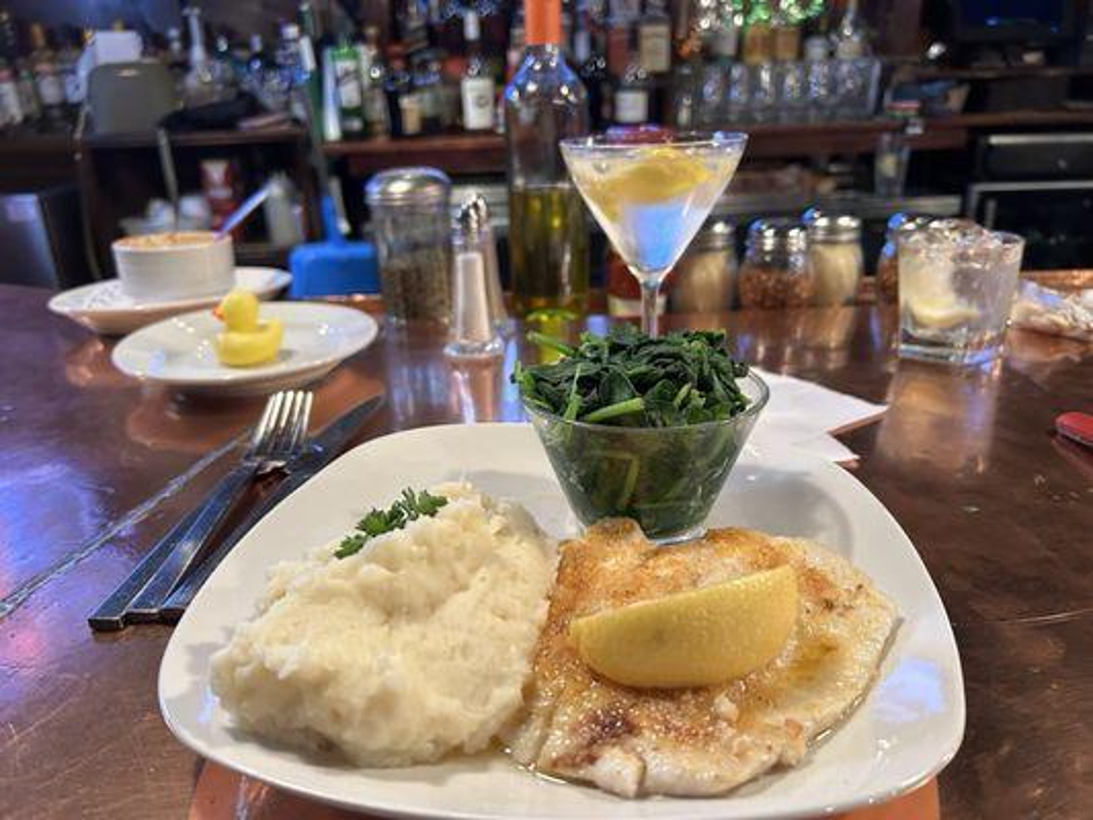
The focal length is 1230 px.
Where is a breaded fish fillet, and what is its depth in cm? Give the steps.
Position in the image: (710, 714)
Edge pixels: (509, 739), (895, 616)
Size in the image = sqrt((895 - 509)**2 + (739 - 616)**2) = 405 px
Real size ~ 13.4 cm
Distance from the camera = focal length * real size / size in the image = 1230 * 13.4 / 405 = 40.7 cm
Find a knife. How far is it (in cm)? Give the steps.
Position in the image: (273, 499)
Edge pixels: (160, 620), (376, 396)
Size in the image = sqrt((376 - 160)**2 + (620 - 396)**2) = 311 px
Real size ~ 14.9 cm
Distance from the camera = focal length * real size / size in the image = 1230 * 14.9 / 311 = 58.9 cm
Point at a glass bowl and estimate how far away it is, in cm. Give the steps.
Position in the image: (649, 466)
Edge pixels: (556, 474), (739, 454)
Size in the image = sqrt((739 - 556)**2 + (474 - 454)**2) = 184 px
Real size ~ 7.6 cm
Distance from the camera = focal length * real size / size in the image = 1230 * 7.6 / 184 = 50.8 cm
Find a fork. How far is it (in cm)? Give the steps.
Position in the image: (226, 495)
Edge pixels: (132, 620), (308, 392)
Size in the image = sqrt((308 - 132)**2 + (620 - 392)**2) = 288 px
Real size ~ 13.6 cm
Distance from the camera = focal length * real size / size in the image = 1230 * 13.6 / 288 = 58.1 cm
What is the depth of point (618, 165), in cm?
65.0
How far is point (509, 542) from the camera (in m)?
0.461
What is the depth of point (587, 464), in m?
0.508
